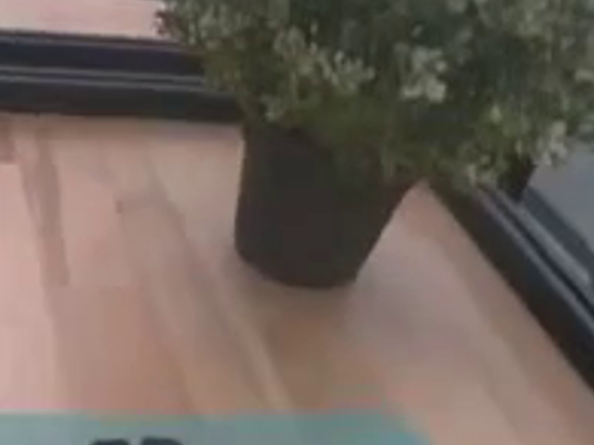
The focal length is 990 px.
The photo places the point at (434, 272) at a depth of 0.540 m.
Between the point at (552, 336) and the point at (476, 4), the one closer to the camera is the point at (476, 4).
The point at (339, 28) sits 0.397 m from the camera.
